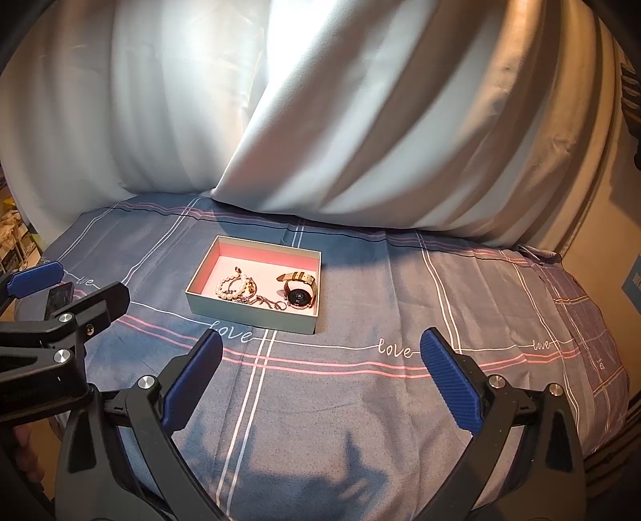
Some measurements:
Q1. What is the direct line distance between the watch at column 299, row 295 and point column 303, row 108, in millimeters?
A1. They're about 298 mm apart.

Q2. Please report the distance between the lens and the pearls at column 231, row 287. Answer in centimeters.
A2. Maybe 41.1 cm.

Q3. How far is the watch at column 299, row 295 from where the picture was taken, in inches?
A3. About 16.3 in.

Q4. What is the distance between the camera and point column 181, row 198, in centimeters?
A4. I'd estimate 62.0 cm.

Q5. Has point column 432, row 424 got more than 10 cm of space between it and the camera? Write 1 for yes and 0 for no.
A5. 1

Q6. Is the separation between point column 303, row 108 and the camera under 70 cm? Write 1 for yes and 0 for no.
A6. 1

